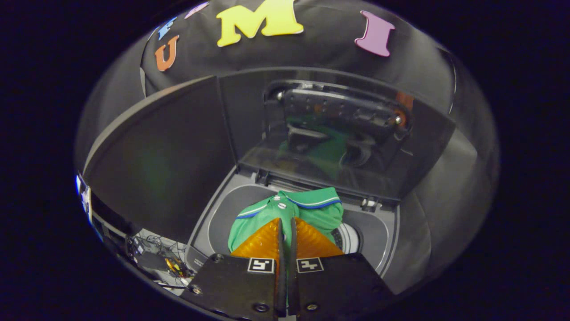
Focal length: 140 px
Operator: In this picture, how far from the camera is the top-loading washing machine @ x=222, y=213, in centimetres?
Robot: 25.7 cm.
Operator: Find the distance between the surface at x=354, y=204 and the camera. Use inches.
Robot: 9.8 in.
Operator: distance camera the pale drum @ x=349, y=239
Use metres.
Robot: 0.256 m.
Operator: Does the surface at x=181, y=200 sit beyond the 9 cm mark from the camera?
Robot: Yep.
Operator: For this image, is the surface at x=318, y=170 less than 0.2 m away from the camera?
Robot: Nope.
